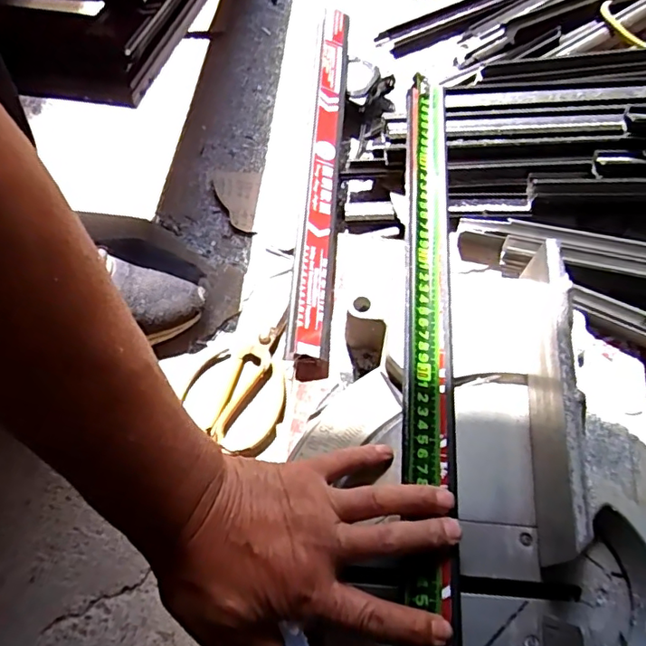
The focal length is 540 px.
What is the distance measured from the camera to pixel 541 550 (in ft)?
1.219

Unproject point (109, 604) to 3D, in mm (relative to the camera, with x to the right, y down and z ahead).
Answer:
(-176, 234, 469)

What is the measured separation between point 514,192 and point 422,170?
0.495 ft

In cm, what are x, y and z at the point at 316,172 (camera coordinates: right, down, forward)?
(-0.7, -15.8, 56.8)

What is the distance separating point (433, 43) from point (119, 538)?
687 mm

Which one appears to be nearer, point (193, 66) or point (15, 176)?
point (15, 176)

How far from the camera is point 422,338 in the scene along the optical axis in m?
0.411

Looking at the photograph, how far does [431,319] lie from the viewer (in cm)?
41.7

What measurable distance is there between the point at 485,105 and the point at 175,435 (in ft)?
1.676

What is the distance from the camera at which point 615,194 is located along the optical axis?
547mm

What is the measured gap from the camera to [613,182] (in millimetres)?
548

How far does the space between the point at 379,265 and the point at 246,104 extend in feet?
0.996

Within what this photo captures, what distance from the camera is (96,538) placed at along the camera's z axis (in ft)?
1.606

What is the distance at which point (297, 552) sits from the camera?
1.037 feet

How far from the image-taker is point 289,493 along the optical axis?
33.7 cm

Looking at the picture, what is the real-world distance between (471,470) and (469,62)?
535mm

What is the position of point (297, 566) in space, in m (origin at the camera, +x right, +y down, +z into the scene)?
(-0.014, 0.138, 0.312)

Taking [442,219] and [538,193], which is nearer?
[442,219]

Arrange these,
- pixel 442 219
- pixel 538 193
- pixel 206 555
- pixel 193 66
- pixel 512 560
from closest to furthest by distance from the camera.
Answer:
pixel 206 555 → pixel 512 560 → pixel 442 219 → pixel 538 193 → pixel 193 66

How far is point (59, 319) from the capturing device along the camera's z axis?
0.780ft

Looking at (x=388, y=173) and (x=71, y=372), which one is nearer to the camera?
(x=71, y=372)

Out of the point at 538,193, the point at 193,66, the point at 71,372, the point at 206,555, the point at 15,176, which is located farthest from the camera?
the point at 193,66

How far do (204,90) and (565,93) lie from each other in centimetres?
43.9
